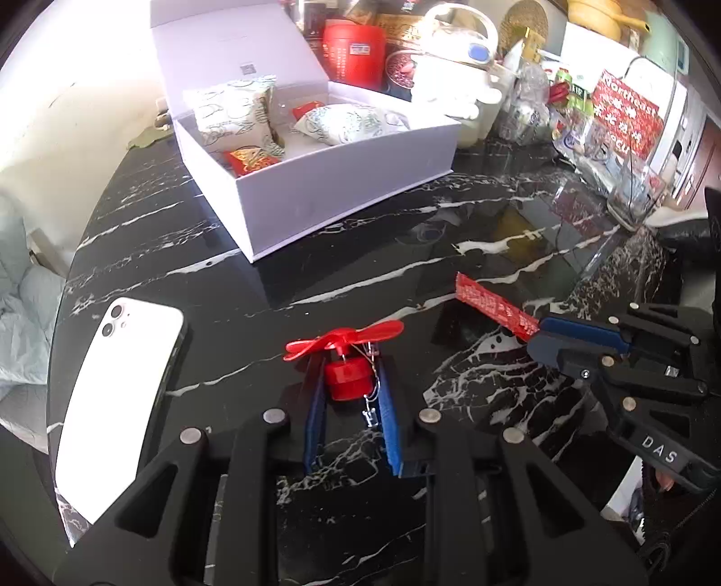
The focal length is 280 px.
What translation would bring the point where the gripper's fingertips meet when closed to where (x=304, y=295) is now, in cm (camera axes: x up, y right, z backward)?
(3.1, -2.7, -2.7)

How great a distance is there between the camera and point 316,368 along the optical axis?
105 mm

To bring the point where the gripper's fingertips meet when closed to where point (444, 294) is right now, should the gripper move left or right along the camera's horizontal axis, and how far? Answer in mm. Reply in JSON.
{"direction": "right", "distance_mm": 57}

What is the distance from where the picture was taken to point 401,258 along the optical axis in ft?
0.593

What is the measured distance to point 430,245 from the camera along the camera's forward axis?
191 mm

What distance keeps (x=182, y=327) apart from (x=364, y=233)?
0.134 metres

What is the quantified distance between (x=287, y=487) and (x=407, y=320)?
10.6 centimetres

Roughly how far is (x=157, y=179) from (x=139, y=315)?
0.689 feet

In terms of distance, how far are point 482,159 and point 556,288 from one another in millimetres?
212

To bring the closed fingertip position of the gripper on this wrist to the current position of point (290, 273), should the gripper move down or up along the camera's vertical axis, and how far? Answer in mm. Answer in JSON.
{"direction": "up", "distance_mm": 44}

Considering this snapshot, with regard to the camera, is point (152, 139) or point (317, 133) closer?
point (317, 133)

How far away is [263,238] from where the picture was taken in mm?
166

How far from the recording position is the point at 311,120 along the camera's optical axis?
25.3 centimetres

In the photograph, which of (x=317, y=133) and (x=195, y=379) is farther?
(x=317, y=133)

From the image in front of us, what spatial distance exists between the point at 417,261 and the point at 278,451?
5.71 inches

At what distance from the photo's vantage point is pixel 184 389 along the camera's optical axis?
0.117m

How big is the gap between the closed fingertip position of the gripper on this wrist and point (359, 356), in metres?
0.016

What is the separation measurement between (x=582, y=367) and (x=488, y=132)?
0.408 metres

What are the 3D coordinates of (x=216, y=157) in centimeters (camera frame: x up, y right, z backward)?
(12.2, -12.7, -21.5)

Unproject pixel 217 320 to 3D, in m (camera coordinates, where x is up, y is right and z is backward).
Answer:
(-0.018, -0.076, -0.144)

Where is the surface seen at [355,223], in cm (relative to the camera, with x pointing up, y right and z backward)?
(4.8, 0.2, -20.0)

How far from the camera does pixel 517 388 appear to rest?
0.415ft

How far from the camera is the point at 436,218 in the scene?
21.1 centimetres

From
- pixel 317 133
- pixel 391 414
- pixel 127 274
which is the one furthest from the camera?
pixel 317 133

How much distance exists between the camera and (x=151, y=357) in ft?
0.386

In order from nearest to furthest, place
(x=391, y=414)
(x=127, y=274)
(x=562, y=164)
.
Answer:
1. (x=391, y=414)
2. (x=127, y=274)
3. (x=562, y=164)
